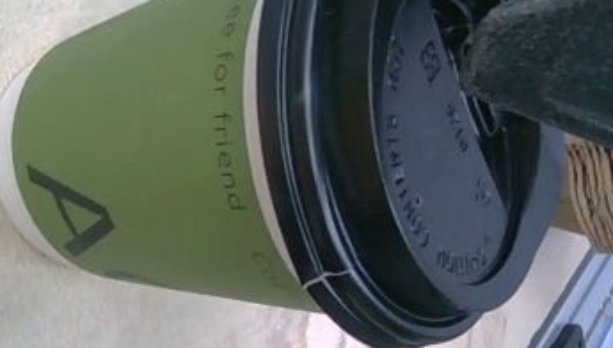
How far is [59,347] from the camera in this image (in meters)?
0.208

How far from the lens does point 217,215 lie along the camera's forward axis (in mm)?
138

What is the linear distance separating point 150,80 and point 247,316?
0.136 metres

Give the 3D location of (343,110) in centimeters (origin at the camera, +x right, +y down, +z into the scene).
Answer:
(0.6, -1.0, 12.2)

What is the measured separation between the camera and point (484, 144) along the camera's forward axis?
6.08 inches

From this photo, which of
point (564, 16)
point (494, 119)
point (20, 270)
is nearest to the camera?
point (564, 16)

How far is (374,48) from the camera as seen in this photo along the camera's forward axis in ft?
0.400

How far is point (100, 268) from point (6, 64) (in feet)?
0.196

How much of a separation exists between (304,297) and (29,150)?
83mm

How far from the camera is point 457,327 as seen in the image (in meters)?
0.143

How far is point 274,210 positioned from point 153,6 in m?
0.065

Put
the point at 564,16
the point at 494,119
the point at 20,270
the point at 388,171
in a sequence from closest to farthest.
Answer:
1. the point at 564,16
2. the point at 388,171
3. the point at 494,119
4. the point at 20,270

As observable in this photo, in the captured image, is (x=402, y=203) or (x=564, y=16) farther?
(x=402, y=203)

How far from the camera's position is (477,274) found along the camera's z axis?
0.145m

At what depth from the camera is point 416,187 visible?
0.429ft

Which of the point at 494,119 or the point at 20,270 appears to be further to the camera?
the point at 20,270

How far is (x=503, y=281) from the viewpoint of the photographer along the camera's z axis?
15.1 cm

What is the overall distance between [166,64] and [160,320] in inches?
4.41

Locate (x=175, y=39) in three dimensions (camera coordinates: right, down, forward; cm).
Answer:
(-2.4, -2.4, 14.7)

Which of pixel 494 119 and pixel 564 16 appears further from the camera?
pixel 494 119

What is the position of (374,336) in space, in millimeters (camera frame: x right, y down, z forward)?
(12, 29, 132)

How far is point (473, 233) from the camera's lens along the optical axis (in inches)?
5.77

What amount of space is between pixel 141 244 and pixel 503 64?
87 millimetres
